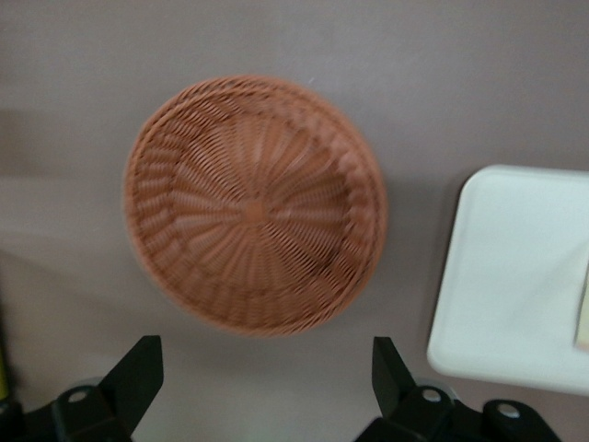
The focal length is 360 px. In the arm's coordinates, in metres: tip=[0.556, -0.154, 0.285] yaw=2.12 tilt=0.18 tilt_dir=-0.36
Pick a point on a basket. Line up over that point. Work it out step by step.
Basket: at (256, 198)
Spot straight below the gripper: (317, 209)
Error right in the picture ≈ -0.073 m
Error up in the picture ≈ 0.012 m
Picture right, in the arm's axes = (cos(yaw), sin(yaw)) = (cos(2.12), sin(2.12)) = (-0.522, 0.853)
Picture up, in the arm's axes = (-sin(yaw), cos(yaw)) = (-0.853, -0.522)
Move = error right × picture right + error up × picture up = -0.073 × (-0.522, 0.853) + 0.012 × (-0.853, -0.522) = (0.028, -0.069) m
Target = tip + move = (0.556, -0.154) + (0.028, -0.069) = (0.584, -0.223) m
Distance to move = √(0.028² + (-0.069)²) = 0.074 m
Lined up already (within 0.02 m)? 0.074 ≥ 0.02, so no
